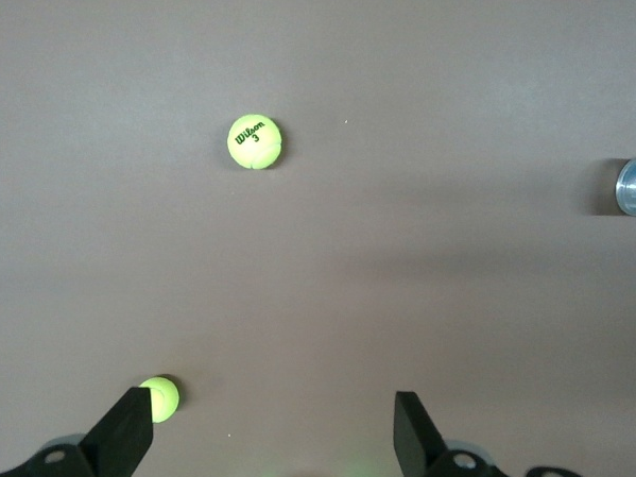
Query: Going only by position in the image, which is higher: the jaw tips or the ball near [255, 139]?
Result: The ball near [255, 139]
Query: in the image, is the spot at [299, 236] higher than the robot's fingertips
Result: Yes
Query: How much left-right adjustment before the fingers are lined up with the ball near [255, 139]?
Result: 4.5 centimeters to the left
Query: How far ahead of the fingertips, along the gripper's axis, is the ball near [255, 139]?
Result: Roughly 36.3 centimeters
